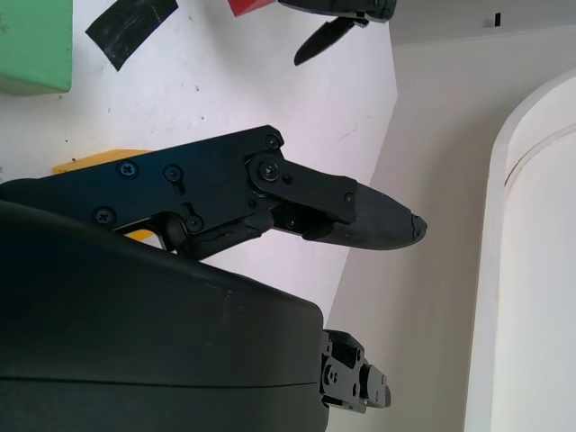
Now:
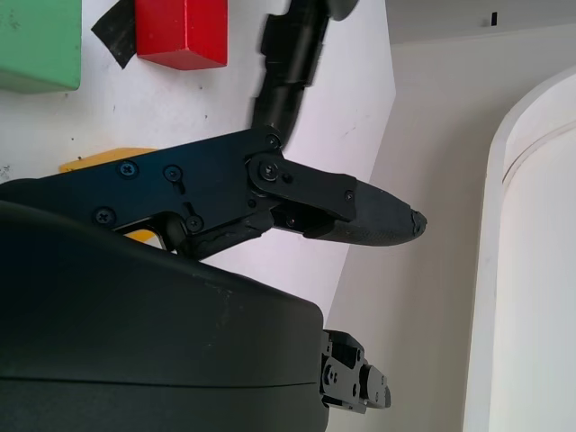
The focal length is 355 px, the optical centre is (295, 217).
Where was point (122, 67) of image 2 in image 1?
[117, 69]
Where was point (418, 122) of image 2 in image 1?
[420, 124]
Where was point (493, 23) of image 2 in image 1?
[497, 24]
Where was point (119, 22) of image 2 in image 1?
[114, 25]
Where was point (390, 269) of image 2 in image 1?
[390, 271]
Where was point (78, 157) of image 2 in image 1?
[72, 159]
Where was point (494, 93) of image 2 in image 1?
[497, 94]
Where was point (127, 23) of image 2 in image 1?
[122, 26]
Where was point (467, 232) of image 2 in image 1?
[468, 234]
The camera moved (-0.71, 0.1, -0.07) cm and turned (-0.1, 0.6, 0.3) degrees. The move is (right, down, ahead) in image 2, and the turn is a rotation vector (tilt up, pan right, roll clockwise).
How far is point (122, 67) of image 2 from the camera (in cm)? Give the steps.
Same point in image 1: (117, 69)
Lens distortion: small
Without the rotation = (117, 69) rotated by (0.1, -0.6, -0.3) degrees = (111, 68)
Parallax in x = 111 - 122 = -11 px
Pixels from centre = 111 - 295 = -184 px
Depth = (focal length × move right - pixels from centre × move ahead) / parallax = (355 × (-0.71) - (-184) × (-0.07)) / (-11) = (-252.05 - 12.88) / (-11) = -264.93 / (-11) = 24.1 cm
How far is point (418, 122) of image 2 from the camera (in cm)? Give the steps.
Same point in image 1: (420, 124)
Lens distortion: small
Without the rotation = (420, 124) rotated by (0.1, -0.6, -0.3) degrees = (415, 123)
Parallax in x = 415 - 418 = -3 px, too small to triangulate
Estimated depth ≈ 87.1 cm
